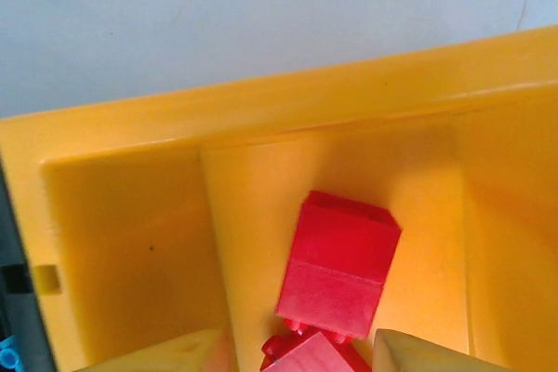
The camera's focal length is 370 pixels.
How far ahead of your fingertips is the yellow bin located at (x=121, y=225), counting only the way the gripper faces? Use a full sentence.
Ignoring sideways offset, the yellow bin located at (x=121, y=225) is ahead of the fingertips along the gripper's axis by 1.7 centimeters.
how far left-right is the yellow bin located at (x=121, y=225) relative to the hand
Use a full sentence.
Lining my fingers up with the yellow bin located at (x=121, y=225) takes a sideways move of 4.9 centimeters left.
